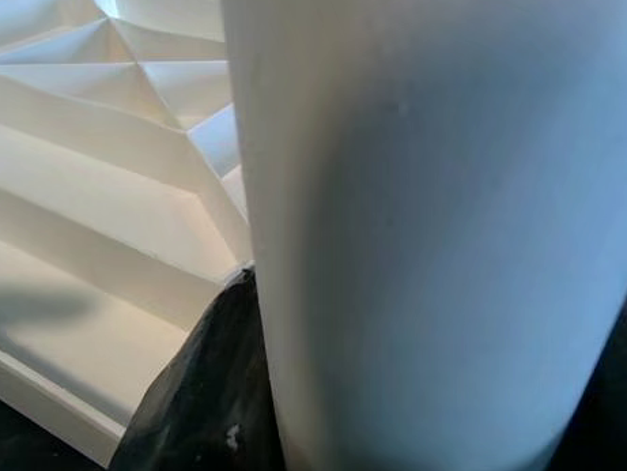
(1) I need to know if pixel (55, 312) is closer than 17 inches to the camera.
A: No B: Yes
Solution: B
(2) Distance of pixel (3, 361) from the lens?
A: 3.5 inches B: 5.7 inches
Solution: B
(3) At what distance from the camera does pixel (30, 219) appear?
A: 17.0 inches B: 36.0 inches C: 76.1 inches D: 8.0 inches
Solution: D
